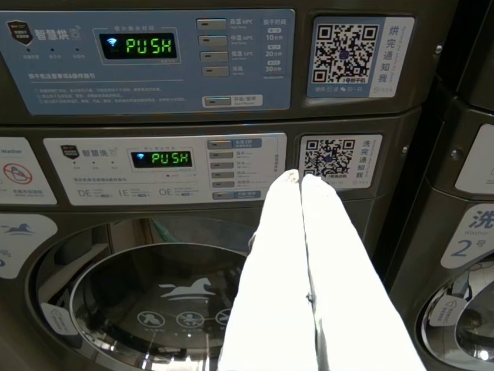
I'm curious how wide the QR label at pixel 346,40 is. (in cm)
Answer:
6.3cm
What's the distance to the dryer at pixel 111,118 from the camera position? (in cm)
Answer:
42.7cm
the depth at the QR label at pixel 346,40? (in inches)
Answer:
15.4in
